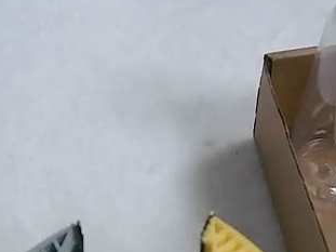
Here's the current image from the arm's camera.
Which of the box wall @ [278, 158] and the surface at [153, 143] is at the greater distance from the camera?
surface at [153, 143]
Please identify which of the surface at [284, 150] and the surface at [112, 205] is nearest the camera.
surface at [284, 150]
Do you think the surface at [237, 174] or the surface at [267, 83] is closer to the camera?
surface at [267, 83]
